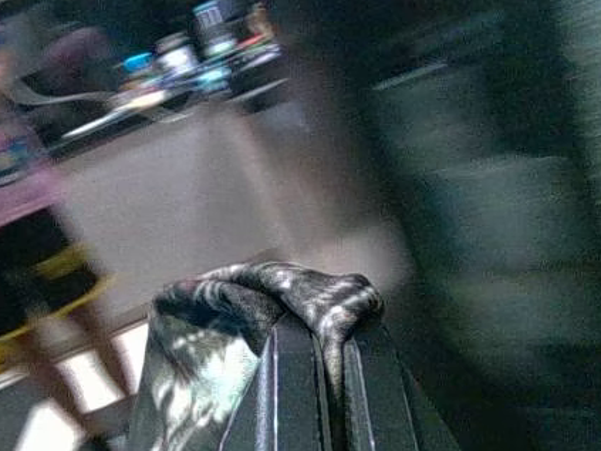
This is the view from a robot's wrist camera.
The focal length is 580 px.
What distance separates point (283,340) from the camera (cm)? 8.6 cm
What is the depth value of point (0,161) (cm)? 100.4 cm
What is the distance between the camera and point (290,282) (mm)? 100 mm
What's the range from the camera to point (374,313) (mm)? 92 mm
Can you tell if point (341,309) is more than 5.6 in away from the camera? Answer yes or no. no
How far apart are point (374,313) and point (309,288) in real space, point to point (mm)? 12 mm
